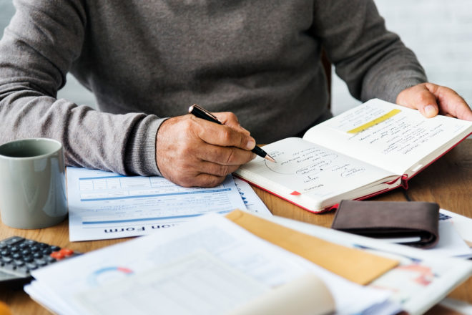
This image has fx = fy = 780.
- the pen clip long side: 4.4 cm
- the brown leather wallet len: 10.3 cm
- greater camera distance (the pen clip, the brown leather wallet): the pen clip
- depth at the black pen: 94.8 cm
